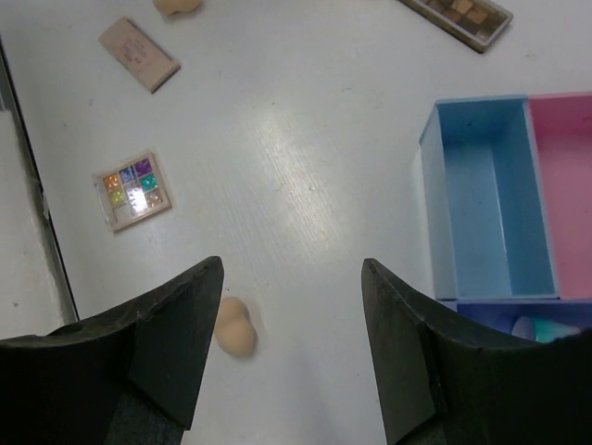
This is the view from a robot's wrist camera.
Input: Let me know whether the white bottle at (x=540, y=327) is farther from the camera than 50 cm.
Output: No
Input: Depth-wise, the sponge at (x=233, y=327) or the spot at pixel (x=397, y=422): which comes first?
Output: The spot at pixel (x=397, y=422)
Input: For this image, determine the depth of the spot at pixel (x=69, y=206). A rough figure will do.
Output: 41 cm
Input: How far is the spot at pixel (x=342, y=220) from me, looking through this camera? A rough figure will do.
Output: 37 cm
